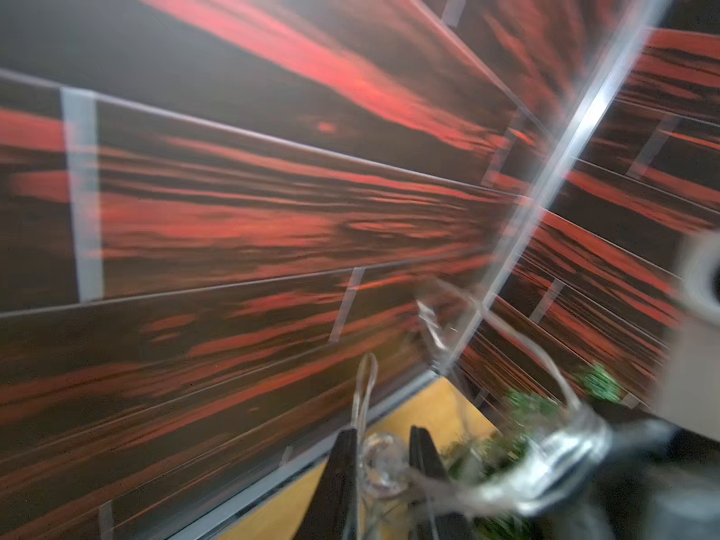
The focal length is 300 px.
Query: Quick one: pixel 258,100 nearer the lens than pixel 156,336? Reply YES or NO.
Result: YES.
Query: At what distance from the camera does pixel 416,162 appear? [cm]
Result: 32.2 centimetres.
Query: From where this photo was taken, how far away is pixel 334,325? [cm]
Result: 38.6 centimetres.
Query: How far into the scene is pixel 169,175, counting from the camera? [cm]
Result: 17.9 centimetres.
